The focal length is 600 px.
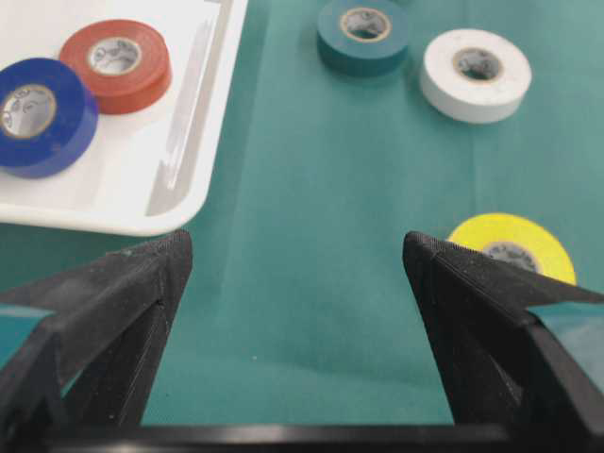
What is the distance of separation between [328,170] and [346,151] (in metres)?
0.02

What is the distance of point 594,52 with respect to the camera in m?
0.46

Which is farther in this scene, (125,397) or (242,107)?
(242,107)

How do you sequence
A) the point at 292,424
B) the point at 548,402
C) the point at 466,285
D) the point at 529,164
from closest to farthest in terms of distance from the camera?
the point at 548,402, the point at 466,285, the point at 292,424, the point at 529,164

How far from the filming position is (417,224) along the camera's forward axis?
14.61 inches

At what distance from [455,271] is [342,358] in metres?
0.21

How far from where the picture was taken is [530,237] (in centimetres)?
34.6

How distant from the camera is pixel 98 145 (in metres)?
0.39

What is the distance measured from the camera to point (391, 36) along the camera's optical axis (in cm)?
43.6

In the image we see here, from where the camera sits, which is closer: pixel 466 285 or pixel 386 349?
pixel 466 285

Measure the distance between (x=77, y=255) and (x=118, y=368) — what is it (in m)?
0.24

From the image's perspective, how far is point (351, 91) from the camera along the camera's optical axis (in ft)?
1.41

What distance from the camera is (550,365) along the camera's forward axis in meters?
0.09

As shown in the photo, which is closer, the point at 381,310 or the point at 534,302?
the point at 534,302

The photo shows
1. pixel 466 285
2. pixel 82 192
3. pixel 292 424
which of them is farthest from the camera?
pixel 82 192

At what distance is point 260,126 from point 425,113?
0.12 meters

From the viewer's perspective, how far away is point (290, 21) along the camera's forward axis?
0.46 meters

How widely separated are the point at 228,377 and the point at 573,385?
246mm

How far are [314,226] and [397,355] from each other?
9.2 cm

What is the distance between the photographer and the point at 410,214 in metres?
0.37

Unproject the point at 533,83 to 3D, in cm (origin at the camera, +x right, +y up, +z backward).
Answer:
(17.9, 10.3, -44.2)

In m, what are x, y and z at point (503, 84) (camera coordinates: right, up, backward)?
(0.147, 0.096, -0.414)

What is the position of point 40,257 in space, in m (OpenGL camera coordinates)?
(-0.146, -0.020, -0.348)
